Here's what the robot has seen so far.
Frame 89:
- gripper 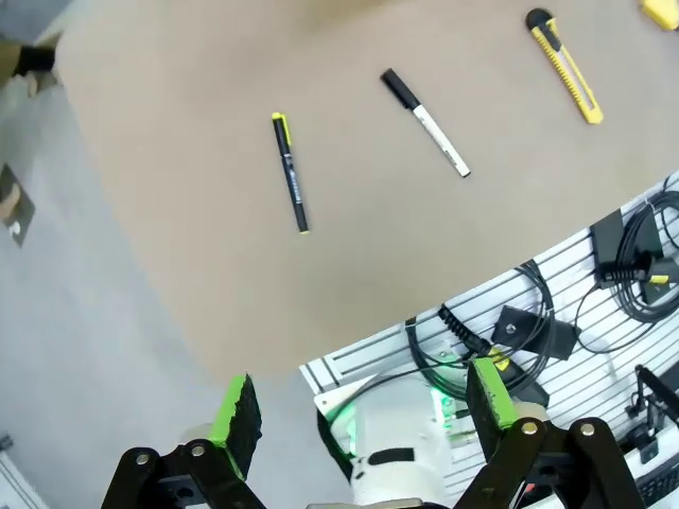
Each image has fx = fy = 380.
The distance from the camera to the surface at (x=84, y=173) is 1388 millimetres.
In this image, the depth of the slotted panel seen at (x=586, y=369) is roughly 556 millimetres.
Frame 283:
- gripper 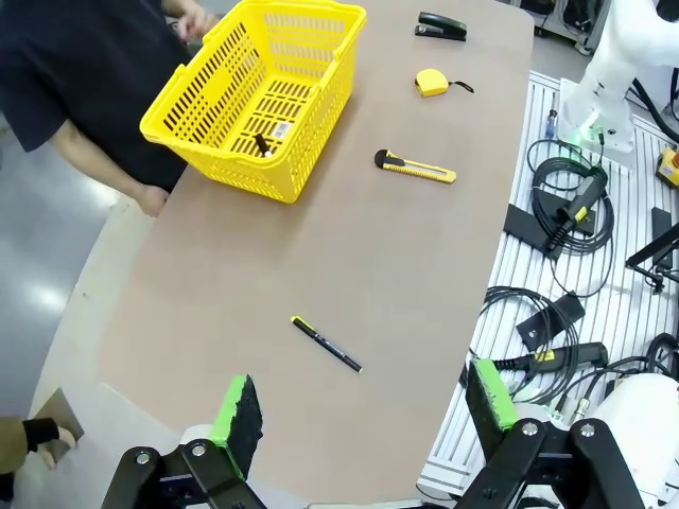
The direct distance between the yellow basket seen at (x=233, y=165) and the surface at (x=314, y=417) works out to 380 millimetres.
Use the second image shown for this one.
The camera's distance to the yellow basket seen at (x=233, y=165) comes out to 506 millimetres.
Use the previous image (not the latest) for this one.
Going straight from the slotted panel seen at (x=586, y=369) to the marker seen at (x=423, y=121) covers 518 millimetres.
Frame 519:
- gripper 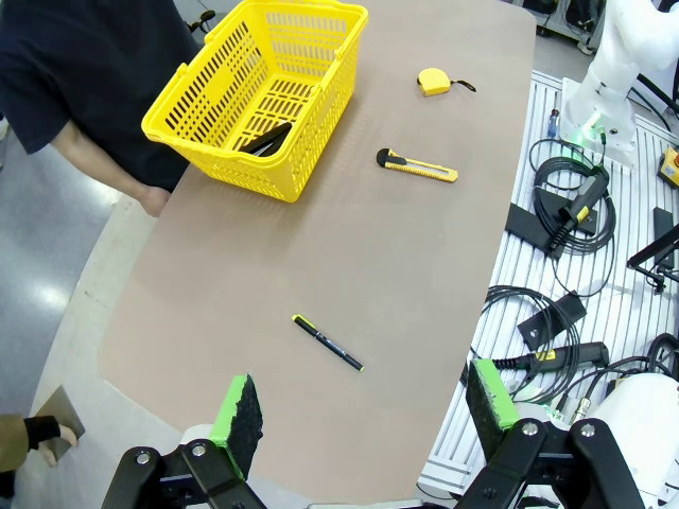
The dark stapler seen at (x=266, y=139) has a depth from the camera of 659 millimetres.
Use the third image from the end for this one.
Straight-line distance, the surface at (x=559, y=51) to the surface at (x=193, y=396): 1763 millimetres.
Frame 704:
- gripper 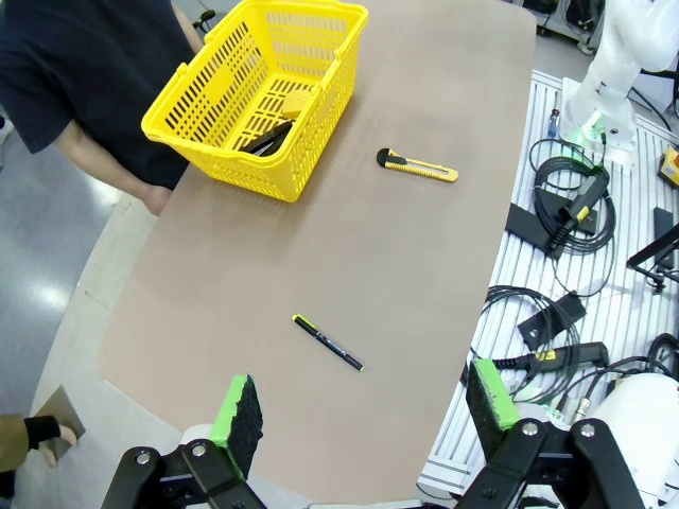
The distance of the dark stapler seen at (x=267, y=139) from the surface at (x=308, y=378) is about 413 millimetres.
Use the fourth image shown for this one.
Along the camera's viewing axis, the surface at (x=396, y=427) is 519 millimetres out.
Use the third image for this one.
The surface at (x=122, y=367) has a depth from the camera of 592 millimetres.
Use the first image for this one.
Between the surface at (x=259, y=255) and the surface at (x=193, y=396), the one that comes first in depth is the surface at (x=259, y=255).
